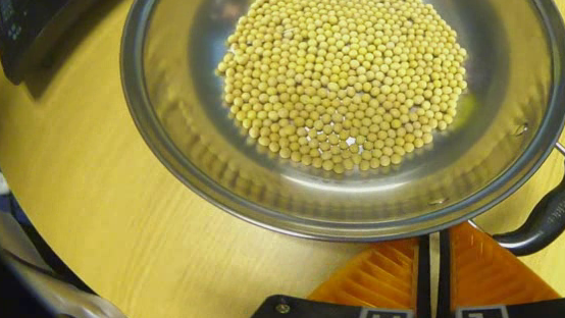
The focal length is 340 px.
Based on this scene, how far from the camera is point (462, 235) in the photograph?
0.384 ft

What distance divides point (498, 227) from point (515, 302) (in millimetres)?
125

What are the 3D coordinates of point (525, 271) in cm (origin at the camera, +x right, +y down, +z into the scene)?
(7.3, 4.9, 8.3)

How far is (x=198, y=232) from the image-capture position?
0.681 ft

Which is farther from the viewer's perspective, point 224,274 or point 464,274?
point 224,274

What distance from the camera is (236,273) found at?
197mm

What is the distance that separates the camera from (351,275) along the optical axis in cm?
10.8

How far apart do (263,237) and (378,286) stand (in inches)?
4.32

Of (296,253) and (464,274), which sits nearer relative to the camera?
(464,274)

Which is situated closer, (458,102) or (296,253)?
(458,102)

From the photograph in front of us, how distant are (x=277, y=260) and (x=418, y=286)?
4.46 inches

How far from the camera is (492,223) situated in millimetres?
177

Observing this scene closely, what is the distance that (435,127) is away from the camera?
0.175 m

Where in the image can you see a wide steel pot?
[203,118]

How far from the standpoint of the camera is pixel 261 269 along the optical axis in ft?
0.642

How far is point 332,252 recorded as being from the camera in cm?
19.1

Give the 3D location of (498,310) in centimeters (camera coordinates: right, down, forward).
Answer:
(4.8, 5.0, 6.6)
